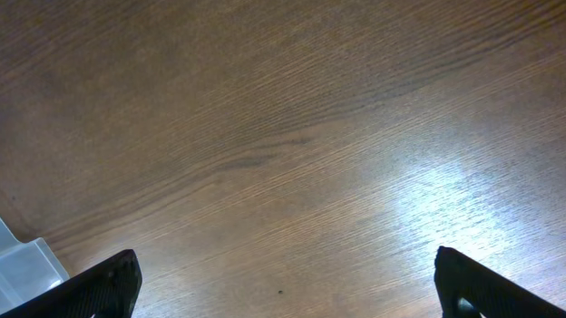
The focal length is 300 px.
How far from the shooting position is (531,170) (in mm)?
283

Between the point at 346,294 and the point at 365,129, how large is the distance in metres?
0.186

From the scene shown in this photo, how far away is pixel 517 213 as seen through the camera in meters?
0.294

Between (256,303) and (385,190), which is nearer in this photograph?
(385,190)

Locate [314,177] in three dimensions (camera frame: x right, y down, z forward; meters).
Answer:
(0.031, 0.018, 0.292)

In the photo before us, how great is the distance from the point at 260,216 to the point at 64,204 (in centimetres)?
21.0

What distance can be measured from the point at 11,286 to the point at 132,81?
285 mm

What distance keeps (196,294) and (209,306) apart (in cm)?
2.1

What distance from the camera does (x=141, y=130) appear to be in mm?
285

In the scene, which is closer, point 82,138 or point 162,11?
point 162,11

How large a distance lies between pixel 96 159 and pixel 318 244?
0.245 meters

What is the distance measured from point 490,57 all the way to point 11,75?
0.443 m

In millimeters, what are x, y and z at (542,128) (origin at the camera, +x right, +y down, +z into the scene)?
(241, -29, 272)

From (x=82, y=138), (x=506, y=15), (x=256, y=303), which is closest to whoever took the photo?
(x=506, y=15)

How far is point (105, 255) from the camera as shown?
1.060 feet

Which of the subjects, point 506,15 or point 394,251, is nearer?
point 506,15

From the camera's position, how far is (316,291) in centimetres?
32.6

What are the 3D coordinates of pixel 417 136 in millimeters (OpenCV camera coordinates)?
(127, -21, 278)

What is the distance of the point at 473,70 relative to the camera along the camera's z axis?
262 millimetres

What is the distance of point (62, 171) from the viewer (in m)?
0.299

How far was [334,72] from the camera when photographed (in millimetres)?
266

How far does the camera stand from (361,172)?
289 mm

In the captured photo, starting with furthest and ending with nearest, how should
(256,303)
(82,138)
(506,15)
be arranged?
(256,303) > (82,138) > (506,15)
